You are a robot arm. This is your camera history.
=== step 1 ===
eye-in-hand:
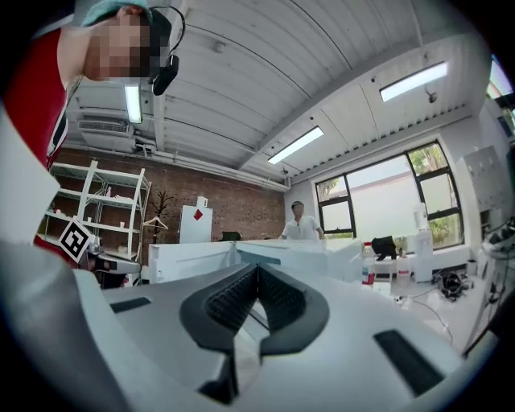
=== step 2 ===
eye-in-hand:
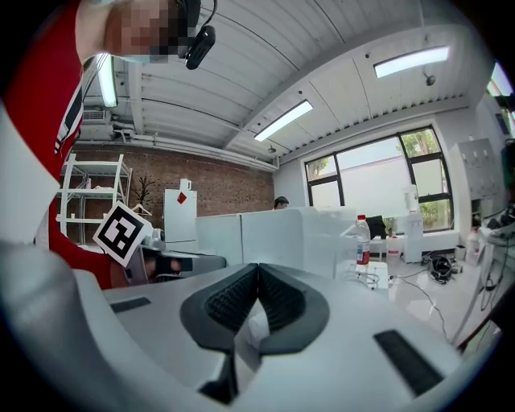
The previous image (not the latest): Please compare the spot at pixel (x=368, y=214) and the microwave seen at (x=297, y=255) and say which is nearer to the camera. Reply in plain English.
In the comparison between the spot at pixel (x=368, y=214) and the microwave seen at (x=297, y=255), the closer to the camera is the microwave seen at (x=297, y=255).
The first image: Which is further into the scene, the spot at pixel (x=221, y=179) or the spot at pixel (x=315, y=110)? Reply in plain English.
Seen from the camera, of the spot at pixel (x=221, y=179) and the spot at pixel (x=315, y=110) the further one is the spot at pixel (x=221, y=179).
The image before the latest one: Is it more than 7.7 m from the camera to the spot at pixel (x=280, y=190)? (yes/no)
no
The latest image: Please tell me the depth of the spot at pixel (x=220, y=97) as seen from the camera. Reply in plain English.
The camera's distance to the spot at pixel (x=220, y=97) comes out to 1.44 m.
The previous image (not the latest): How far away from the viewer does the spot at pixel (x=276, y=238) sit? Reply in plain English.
The camera's distance to the spot at pixel (x=276, y=238) comes out to 3.40 m.
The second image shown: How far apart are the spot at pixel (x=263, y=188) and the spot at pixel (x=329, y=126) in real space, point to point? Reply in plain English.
The spot at pixel (x=263, y=188) and the spot at pixel (x=329, y=126) are 2.30 m apart.
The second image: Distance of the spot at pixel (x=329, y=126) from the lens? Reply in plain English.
The spot at pixel (x=329, y=126) has a depth from the camera of 2.13 m.
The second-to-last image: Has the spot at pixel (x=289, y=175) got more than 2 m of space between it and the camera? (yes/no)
yes
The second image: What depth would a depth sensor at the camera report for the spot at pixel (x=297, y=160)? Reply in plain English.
The range from the camera to the spot at pixel (x=297, y=160) is 3.15 m.
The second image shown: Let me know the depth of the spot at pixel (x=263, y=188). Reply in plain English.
The camera is separated from the spot at pixel (x=263, y=188) by 3.54 m.
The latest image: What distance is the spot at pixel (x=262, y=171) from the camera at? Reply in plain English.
The picture puts the spot at pixel (x=262, y=171) at a depth of 3.61 m.
